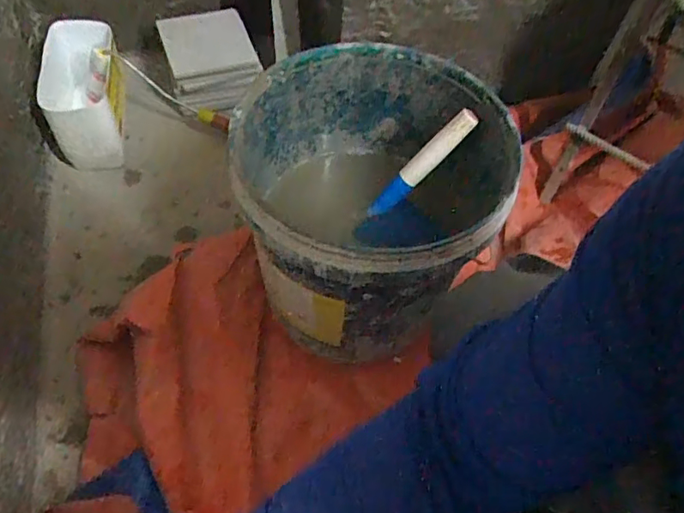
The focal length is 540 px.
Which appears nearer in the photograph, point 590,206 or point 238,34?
point 590,206

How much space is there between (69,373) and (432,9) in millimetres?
747

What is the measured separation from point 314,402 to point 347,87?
1.395 feet

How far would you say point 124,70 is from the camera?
975 millimetres

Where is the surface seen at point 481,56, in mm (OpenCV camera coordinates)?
(243, -350, 936)

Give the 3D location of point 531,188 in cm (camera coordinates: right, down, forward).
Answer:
(34.6, -12.4, 97.6)

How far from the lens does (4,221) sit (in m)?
0.72

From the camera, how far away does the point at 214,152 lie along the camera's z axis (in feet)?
3.46

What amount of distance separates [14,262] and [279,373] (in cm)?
37.6

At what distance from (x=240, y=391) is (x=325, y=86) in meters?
0.41

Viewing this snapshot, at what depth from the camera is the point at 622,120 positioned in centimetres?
100.8

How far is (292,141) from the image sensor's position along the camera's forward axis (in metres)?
0.73

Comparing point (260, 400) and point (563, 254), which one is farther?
point (563, 254)

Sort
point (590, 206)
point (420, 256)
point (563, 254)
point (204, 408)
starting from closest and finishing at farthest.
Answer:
1. point (420, 256)
2. point (204, 408)
3. point (563, 254)
4. point (590, 206)

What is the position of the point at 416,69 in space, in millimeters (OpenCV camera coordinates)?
(93, -235, 670)

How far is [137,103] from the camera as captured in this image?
1043 millimetres

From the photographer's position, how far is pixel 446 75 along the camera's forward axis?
666 mm

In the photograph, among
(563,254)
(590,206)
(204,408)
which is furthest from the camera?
(590,206)

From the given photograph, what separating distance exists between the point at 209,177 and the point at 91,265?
0.33 meters

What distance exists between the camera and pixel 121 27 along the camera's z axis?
1147 millimetres

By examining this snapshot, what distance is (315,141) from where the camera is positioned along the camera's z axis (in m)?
0.76

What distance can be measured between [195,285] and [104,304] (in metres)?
0.16

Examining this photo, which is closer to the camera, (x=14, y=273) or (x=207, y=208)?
(x=14, y=273)
